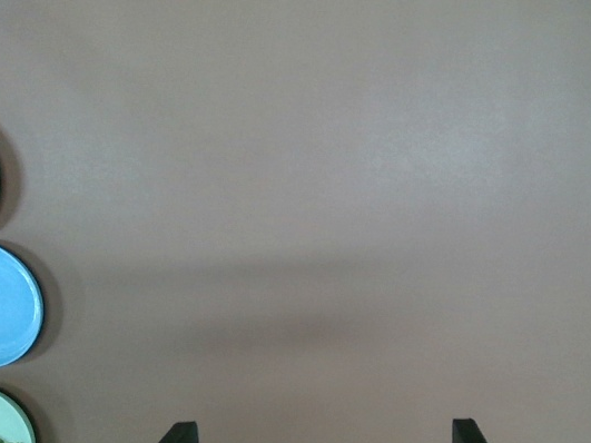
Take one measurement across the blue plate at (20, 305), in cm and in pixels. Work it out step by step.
Real size ≈ 14.6 cm
Opposite edges: (20, 262), (20, 357)
Apparent size = 357 - 262 = 95 px
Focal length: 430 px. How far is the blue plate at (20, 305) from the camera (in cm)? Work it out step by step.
Distance = focal length × real size / apparent size = 430 × 14.6 / 95 = 66.1 cm
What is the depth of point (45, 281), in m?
0.65
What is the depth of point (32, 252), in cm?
64.3
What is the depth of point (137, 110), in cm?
60.2
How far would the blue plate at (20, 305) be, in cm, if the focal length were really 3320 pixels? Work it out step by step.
Distance = focal length × real size / apparent size = 3320 × 14.6 / 95 = 510.2 cm
